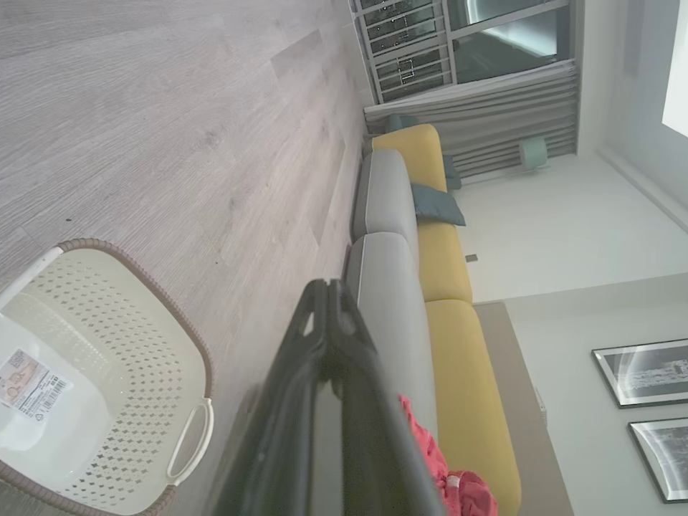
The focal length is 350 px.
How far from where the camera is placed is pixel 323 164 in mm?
1881

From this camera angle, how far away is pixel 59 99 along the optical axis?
50.7cm

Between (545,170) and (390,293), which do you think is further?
(545,170)

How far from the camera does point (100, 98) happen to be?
0.580 metres

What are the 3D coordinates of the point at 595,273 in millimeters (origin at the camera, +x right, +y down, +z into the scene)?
(1859, 113, 2592)

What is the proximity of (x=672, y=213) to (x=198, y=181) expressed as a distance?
3.662 m

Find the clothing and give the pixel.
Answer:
[435,459]

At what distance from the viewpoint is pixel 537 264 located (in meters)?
2.807

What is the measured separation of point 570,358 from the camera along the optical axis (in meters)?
2.510

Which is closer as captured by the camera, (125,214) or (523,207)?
(125,214)

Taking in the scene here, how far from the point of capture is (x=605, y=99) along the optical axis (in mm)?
3538

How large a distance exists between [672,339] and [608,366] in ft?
1.727

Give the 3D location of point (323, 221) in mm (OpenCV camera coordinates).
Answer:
(-106, -183, 1702)

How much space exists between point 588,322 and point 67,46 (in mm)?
3269

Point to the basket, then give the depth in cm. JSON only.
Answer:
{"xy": [117, 314], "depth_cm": 46.9}

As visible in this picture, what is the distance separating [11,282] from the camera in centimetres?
28.8

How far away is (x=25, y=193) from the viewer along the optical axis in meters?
0.444

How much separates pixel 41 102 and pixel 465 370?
196.6 centimetres

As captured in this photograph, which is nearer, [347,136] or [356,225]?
[356,225]
